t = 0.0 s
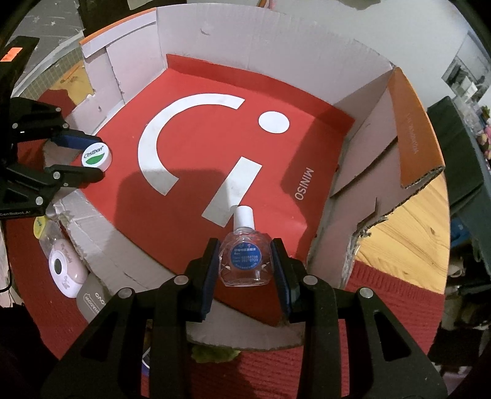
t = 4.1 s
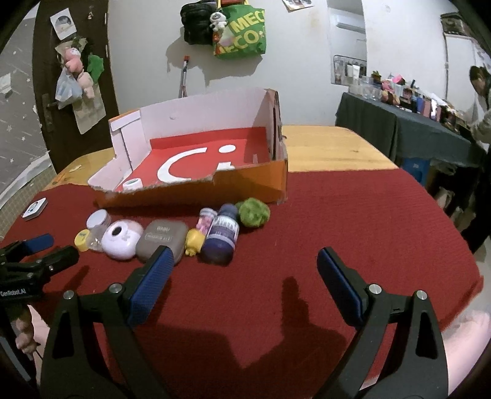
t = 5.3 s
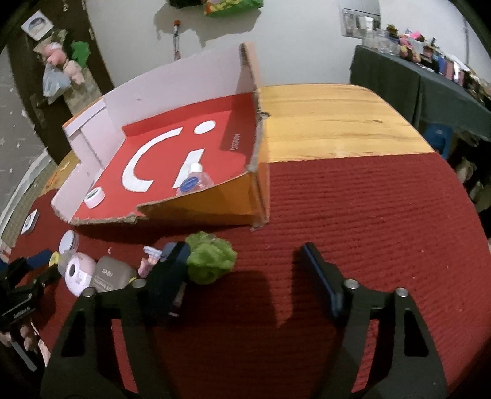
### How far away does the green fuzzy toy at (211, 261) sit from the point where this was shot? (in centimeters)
10.9 centimeters

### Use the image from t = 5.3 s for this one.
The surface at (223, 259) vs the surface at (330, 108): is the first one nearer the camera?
yes

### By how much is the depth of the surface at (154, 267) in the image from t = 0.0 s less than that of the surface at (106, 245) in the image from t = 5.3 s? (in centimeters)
4.6 centimeters

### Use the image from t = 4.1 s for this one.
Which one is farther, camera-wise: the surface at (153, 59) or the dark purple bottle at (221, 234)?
the surface at (153, 59)

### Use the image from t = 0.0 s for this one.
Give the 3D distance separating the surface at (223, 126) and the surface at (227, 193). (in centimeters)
7.5 centimeters

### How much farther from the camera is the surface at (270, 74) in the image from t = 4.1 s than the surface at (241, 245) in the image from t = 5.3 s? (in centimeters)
96.7 centimeters

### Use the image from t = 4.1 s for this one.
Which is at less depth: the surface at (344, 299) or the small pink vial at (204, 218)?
the surface at (344, 299)

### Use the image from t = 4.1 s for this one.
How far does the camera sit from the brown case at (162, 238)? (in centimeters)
16.0 centimeters

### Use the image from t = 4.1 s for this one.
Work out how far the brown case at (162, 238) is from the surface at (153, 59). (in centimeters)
153.5 centimeters

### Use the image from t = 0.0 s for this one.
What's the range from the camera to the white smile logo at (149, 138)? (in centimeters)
16.9 centimeters

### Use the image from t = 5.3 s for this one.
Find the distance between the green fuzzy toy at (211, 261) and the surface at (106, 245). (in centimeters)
13.7 centimeters

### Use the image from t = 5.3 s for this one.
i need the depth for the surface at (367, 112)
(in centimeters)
23.7 centimeters

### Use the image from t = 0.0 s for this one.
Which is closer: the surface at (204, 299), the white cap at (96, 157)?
the surface at (204, 299)

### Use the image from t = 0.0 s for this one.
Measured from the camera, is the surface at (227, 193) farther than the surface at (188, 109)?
no

